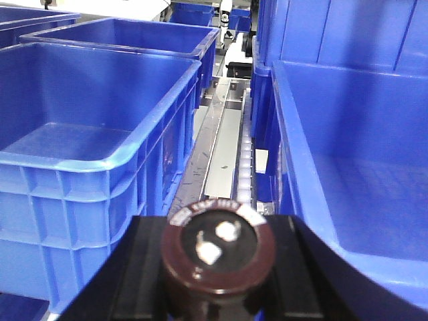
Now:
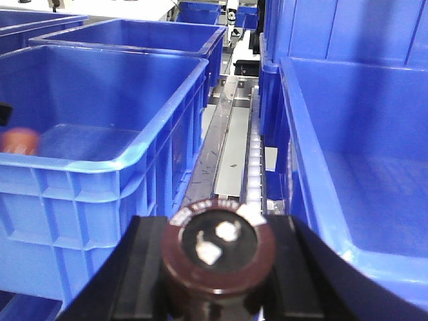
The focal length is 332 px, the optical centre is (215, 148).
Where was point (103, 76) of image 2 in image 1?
[95, 75]
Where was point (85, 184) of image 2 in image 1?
[75, 184]
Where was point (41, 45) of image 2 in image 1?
[32, 42]
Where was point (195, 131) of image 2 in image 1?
[187, 132]
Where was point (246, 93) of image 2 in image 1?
[238, 96]
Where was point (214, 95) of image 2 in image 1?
[206, 96]
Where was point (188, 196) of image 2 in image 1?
[179, 197]
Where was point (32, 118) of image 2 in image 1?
[21, 116]
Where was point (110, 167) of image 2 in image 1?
[100, 167]
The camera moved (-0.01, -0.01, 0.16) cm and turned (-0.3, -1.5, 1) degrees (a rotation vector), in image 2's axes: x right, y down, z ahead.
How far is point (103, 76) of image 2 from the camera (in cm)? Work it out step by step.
In image 1: (95, 75)
Lens distortion: small
Corrected for the turn = (95, 75) rotated by (0.3, 1.5, -1) degrees = (103, 76)
Shift in x = 103 - 103 = 0 px, too small to triangulate
Estimated depth ≈ 62.2 cm
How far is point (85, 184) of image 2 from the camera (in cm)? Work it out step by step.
In image 1: (75, 184)
Lens distortion: small
Corrected for the turn = (75, 184) rotated by (0.3, 1.5, -1) degrees = (86, 184)
Shift in x = 86 - 85 = 1 px, too small to triangulate
Estimated depth ≈ 24.1 cm
